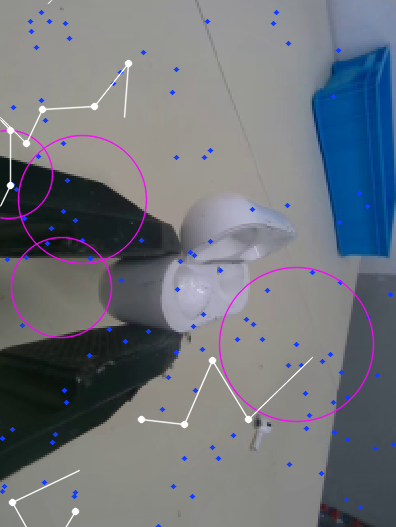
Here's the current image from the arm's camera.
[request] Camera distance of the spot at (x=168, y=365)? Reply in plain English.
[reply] 81 millimeters.
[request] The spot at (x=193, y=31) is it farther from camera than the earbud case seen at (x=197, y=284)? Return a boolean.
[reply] True
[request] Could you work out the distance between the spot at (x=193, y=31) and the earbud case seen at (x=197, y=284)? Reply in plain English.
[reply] It's about 212 millimeters.
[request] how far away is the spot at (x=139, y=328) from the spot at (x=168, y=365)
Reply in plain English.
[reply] 12 millimeters or so.
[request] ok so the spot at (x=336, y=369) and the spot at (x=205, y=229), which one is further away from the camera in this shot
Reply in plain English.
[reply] My answer is the spot at (x=336, y=369).
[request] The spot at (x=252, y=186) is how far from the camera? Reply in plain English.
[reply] Maybe 292 millimeters.
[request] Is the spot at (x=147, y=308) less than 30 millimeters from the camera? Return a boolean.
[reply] False
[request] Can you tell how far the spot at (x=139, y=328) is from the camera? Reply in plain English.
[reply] Depth: 85 millimeters.
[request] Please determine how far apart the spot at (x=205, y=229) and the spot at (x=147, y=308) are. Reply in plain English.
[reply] Roughly 24 millimeters in a straight line.
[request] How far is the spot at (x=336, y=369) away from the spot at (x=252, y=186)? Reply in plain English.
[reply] Close to 445 millimeters.
